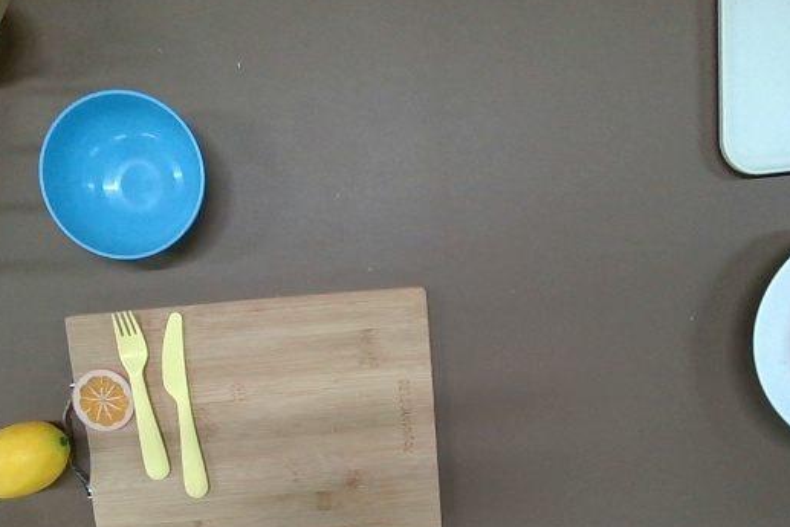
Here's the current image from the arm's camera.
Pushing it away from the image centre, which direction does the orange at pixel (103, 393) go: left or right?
left
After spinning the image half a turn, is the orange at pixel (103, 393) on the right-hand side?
yes
